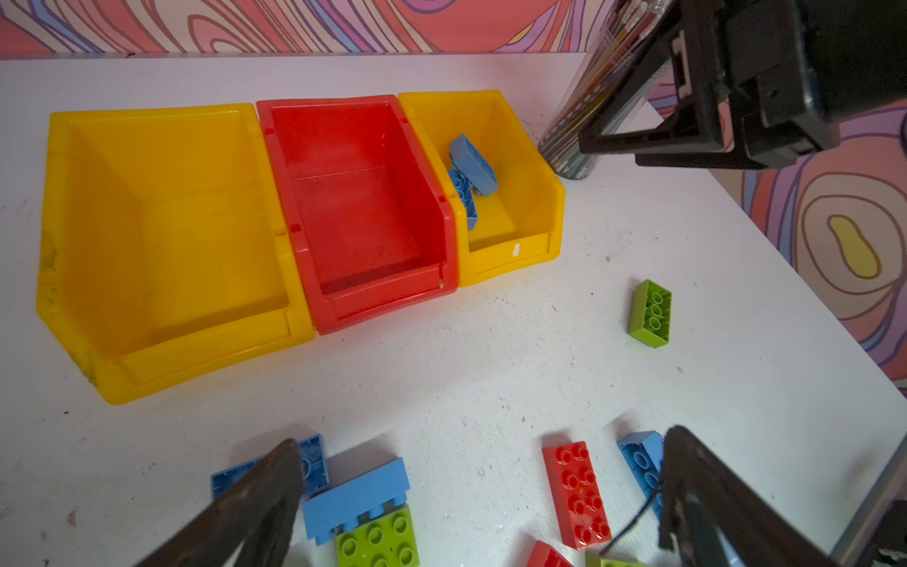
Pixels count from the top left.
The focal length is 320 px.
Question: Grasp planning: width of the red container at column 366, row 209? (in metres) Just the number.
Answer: 0.118

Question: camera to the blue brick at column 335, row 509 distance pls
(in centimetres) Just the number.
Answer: 19.6

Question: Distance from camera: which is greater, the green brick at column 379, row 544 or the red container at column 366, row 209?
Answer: red container

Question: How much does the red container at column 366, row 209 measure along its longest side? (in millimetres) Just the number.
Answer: 181

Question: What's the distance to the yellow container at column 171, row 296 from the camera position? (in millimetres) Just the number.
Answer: 250

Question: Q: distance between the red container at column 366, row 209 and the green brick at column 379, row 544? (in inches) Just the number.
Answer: 10.3

